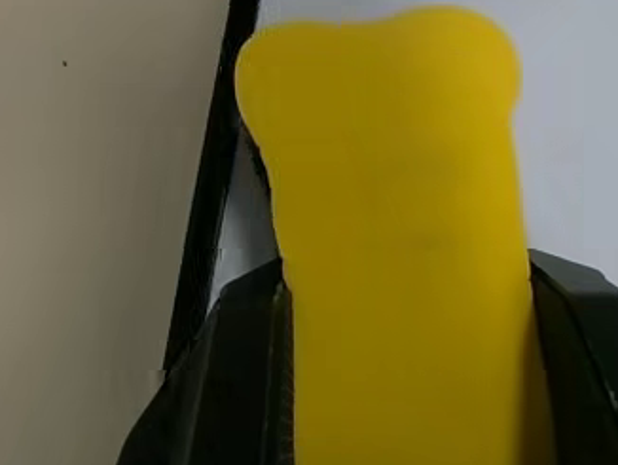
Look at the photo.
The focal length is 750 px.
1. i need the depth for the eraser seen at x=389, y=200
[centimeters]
8.7 centimeters
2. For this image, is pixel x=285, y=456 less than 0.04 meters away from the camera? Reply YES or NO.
NO
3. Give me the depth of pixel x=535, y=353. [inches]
3.3 inches
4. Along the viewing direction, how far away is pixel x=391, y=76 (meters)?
0.091 meters
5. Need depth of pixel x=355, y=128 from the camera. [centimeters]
9.1 centimeters
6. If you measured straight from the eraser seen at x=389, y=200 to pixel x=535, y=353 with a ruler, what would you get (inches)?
0.9 inches
